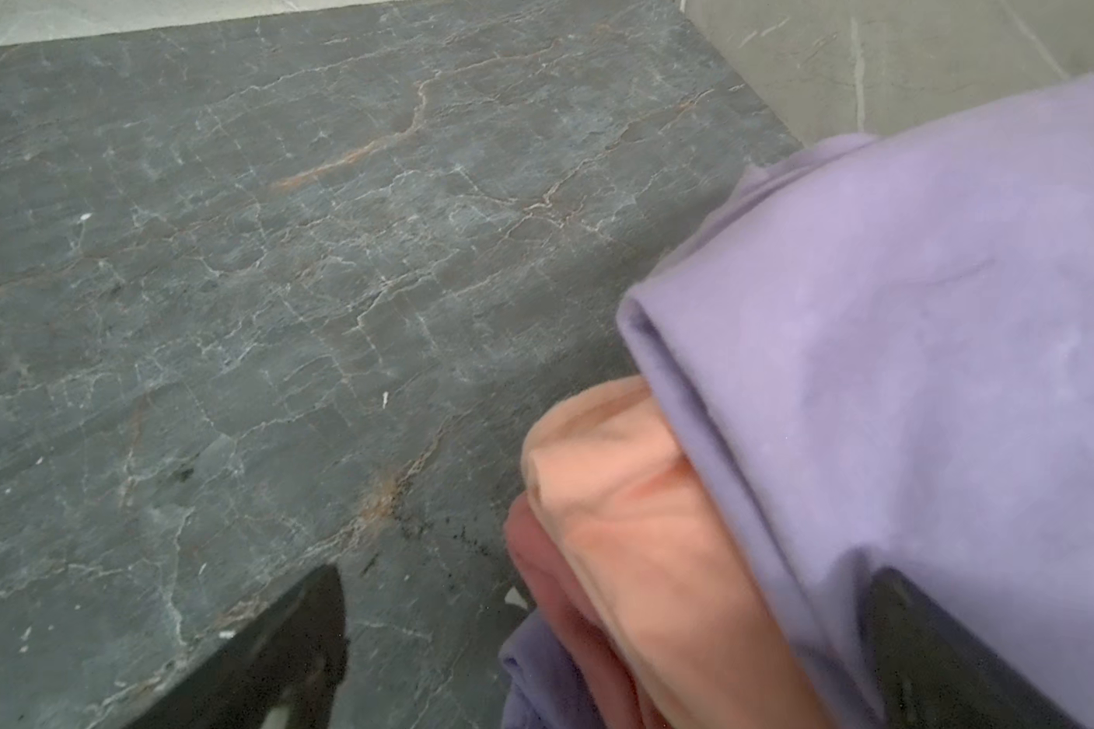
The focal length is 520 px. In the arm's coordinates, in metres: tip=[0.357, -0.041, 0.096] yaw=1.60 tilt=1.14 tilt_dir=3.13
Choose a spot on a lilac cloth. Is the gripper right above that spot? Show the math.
Lilac cloth: at (1010, 343)
Going straight down, the gripper lands at: (595, 606)
Gap right in the picture ≈ 0.075 m
Gap up in the picture ≈ 0.034 m
Picture right, in the arm's axes = (cos(yaw), sin(yaw)) = (cos(1.60), sin(1.60)) = (-0.029, 1.000)
Picture up, in the arm's axes = (-sin(yaw), cos(yaw)) = (-1.000, -0.029)
Move = gap right × picture right + gap up × picture up = 0.075 × (-0.029, 1.000) + 0.034 × (-1.000, -0.029) = (-0.036, 0.074) m
Target = tip + move = (0.357, -0.041) + (-0.036, 0.074) = (0.321, 0.033) m
Distance to move = √((-0.036)² + 0.074²) = 0.082 m
Lined up (within 0.02 m)? 0.082 ≥ 0.02, so no
